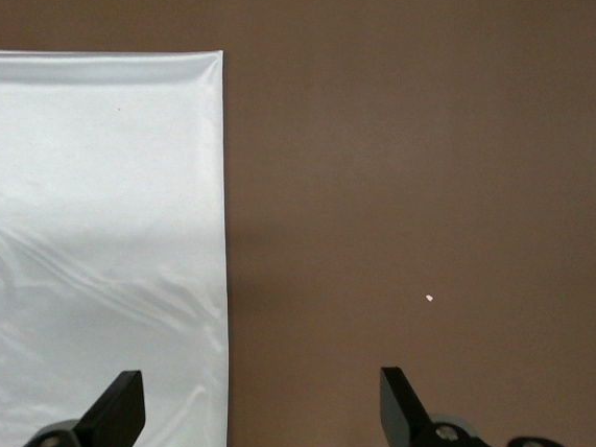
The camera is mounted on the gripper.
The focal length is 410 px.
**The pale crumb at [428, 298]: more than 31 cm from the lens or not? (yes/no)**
yes

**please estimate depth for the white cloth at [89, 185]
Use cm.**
about 57.7 cm

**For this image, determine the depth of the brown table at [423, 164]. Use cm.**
about 58.3 cm

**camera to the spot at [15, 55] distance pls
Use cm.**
about 55.6 cm

